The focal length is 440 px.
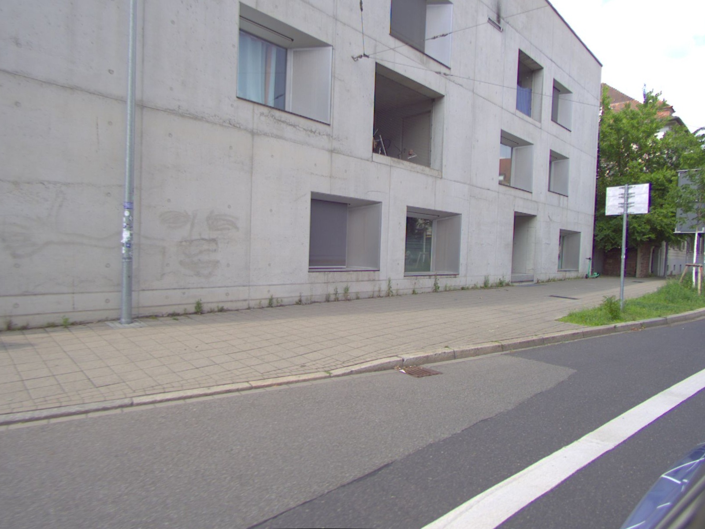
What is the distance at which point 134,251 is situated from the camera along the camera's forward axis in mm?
7767

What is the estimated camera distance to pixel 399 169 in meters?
13.3

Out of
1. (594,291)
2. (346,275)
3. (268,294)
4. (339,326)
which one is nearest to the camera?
(339,326)

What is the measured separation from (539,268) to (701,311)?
26.8 feet

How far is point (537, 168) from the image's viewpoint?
803 inches

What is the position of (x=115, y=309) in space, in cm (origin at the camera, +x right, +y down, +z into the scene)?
(-423, 77, 756)

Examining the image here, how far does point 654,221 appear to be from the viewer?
27.1 metres

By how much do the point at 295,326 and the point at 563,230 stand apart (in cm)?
1988

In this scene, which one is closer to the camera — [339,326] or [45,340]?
[45,340]

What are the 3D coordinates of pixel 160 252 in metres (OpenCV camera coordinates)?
(-3.66, -0.22, 8.11)

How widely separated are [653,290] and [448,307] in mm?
12817

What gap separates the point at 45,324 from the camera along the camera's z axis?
22.2 ft

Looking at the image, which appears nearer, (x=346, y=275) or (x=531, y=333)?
(x=531, y=333)

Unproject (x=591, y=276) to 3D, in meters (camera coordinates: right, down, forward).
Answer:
(13.65, 0.65, 26.09)

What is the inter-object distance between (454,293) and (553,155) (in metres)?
12.5

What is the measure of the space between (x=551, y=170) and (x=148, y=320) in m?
19.8

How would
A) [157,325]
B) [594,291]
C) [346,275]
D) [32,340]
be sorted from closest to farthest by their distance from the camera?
[32,340] < [157,325] < [346,275] < [594,291]

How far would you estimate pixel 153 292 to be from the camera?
807 centimetres

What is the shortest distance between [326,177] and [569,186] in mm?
17329

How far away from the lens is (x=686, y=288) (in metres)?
16.5

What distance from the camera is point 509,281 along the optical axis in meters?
18.9

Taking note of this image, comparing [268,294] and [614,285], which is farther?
[614,285]

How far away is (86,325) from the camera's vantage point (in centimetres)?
694
